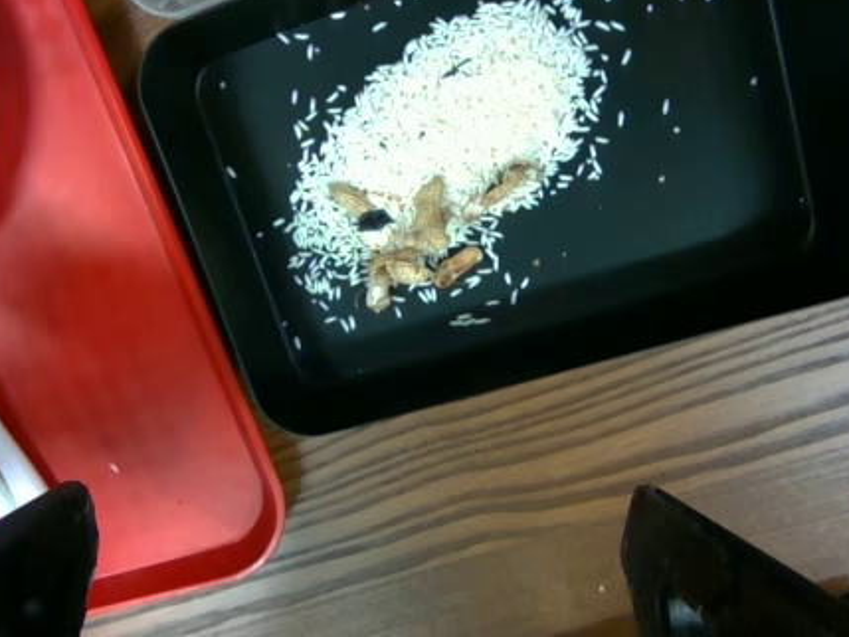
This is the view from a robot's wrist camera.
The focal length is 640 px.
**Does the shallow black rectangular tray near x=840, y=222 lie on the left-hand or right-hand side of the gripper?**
Right.

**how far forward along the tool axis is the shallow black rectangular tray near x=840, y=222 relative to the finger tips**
About 18.3 cm.

